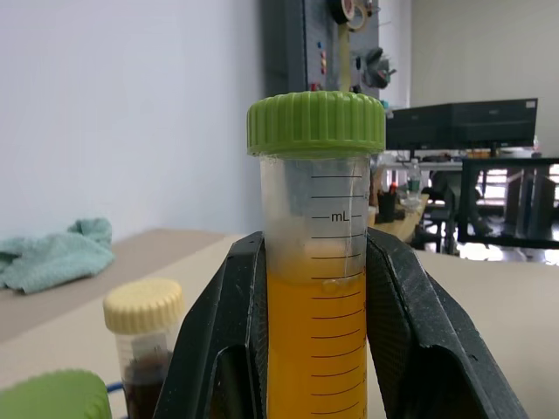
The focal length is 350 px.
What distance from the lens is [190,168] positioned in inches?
33.33

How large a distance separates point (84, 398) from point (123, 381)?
63mm

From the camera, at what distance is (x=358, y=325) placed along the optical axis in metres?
0.083

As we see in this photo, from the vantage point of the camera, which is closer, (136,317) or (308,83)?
(136,317)

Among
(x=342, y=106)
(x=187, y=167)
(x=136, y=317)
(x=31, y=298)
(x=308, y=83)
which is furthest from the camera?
(x=308, y=83)

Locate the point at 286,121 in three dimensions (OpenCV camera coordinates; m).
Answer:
(0.001, -0.018, 0.070)

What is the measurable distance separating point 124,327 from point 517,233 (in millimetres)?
1566

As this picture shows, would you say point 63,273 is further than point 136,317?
Yes

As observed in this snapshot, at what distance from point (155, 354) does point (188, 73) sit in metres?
0.791

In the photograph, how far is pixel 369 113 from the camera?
0.073 m

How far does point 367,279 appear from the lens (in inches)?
3.29

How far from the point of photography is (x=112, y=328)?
14.1 centimetres

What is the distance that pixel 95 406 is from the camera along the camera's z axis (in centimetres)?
9.2

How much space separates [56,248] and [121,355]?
0.441 metres

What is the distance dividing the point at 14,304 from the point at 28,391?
0.422 meters

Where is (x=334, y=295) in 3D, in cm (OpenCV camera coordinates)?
(1.2, 1.9, 7.9)

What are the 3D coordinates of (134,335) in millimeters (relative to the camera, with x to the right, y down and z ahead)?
(-60, 51, 142)

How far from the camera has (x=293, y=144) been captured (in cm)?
7.0

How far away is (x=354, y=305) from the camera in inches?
3.20

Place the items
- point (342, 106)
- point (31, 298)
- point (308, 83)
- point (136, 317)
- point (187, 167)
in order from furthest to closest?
point (308, 83) → point (187, 167) → point (31, 298) → point (136, 317) → point (342, 106)

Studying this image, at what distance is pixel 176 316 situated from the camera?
0.153 metres
